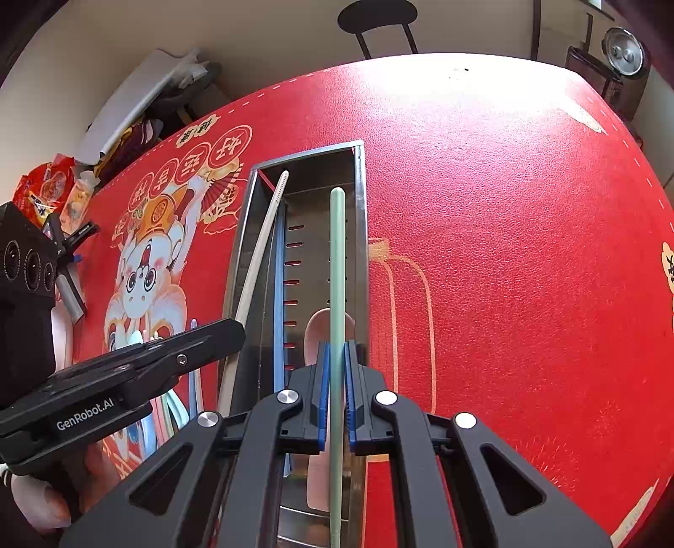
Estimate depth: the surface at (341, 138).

237 mm, roughly.

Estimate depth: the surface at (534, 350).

133 mm, roughly.

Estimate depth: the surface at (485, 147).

189 mm, roughly.

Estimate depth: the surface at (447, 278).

167 mm, roughly.

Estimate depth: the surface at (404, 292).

173 mm, roughly.

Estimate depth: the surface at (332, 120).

253 mm, roughly.

